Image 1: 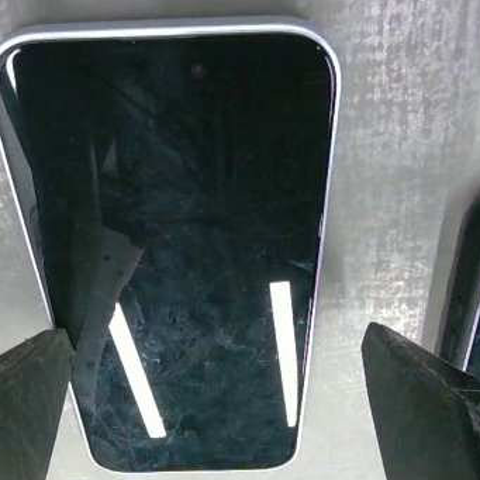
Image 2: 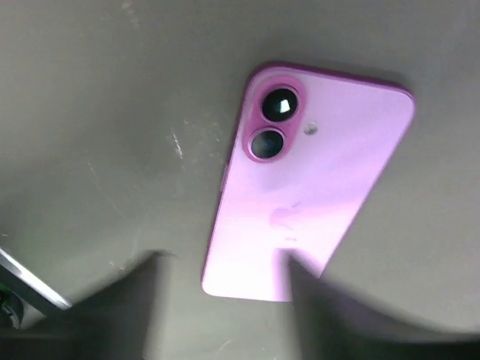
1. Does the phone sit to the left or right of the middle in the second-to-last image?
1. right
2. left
2.
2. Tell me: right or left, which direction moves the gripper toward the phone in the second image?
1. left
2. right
2.
